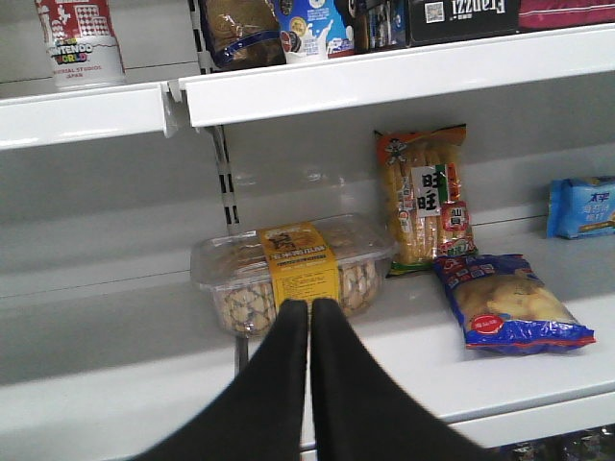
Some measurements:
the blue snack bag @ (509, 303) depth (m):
0.496
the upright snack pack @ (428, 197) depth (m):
0.657
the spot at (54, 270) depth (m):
0.707
